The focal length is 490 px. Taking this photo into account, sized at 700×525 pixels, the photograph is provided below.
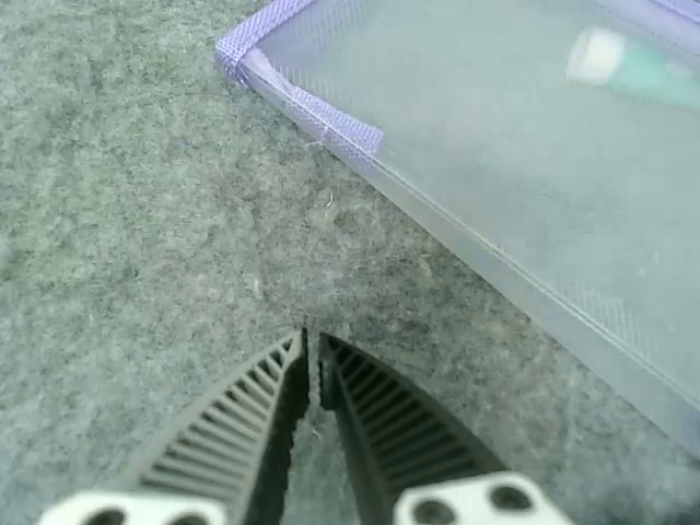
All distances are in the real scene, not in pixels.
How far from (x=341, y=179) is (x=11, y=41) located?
132 mm

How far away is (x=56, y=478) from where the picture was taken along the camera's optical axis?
13.8 centimetres

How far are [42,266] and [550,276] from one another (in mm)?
169

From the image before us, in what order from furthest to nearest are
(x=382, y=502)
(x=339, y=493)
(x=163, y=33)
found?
(x=163, y=33) → (x=339, y=493) → (x=382, y=502)

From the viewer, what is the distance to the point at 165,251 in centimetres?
16.2

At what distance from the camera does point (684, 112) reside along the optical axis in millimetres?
204

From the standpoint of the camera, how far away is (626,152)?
19.4 cm

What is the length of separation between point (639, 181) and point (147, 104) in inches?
7.33

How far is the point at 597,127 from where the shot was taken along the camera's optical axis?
0.645ft

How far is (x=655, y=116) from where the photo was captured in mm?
201

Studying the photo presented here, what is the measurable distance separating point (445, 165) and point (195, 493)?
142mm

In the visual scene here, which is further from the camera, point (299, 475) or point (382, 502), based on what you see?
point (299, 475)

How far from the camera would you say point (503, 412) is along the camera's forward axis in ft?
0.516

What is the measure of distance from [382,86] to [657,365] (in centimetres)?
14.0

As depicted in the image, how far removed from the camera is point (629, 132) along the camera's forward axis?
19.7 cm

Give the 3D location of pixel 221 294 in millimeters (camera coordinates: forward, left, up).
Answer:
(160, 41, -10)

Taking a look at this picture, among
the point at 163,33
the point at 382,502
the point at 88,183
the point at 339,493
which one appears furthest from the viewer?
the point at 163,33

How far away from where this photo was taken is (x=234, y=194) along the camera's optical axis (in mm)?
171

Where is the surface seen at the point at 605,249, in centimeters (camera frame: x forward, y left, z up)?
(17.9, -9.3, 0.5)

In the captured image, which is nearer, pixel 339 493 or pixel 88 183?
pixel 339 493

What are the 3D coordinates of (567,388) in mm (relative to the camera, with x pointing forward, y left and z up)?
(162, -71, -41)

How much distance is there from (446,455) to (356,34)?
169 mm

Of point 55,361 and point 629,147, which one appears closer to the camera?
point 55,361
